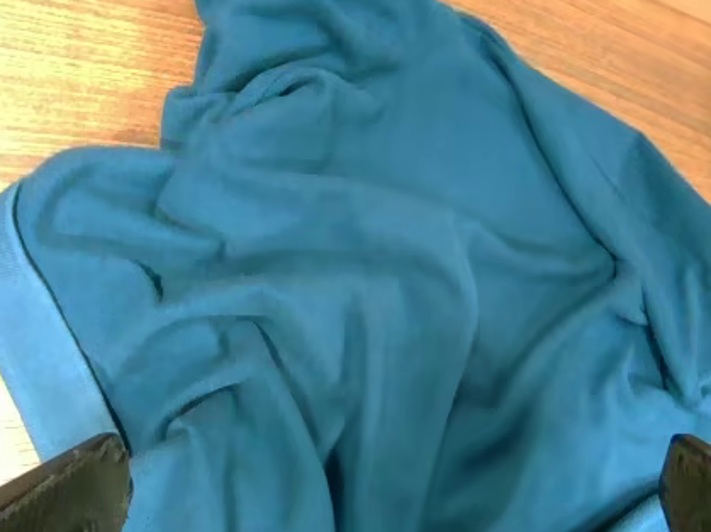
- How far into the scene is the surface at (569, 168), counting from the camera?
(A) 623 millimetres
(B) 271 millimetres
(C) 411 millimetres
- (C)
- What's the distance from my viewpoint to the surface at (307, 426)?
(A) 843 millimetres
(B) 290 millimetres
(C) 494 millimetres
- (B)
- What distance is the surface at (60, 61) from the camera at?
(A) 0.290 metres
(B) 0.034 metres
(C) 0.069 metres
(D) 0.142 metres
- (A)
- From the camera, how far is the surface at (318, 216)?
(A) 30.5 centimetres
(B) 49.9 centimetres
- (A)
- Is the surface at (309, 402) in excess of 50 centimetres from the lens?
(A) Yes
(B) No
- (B)
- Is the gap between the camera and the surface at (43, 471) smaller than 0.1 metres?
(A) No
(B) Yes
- (B)
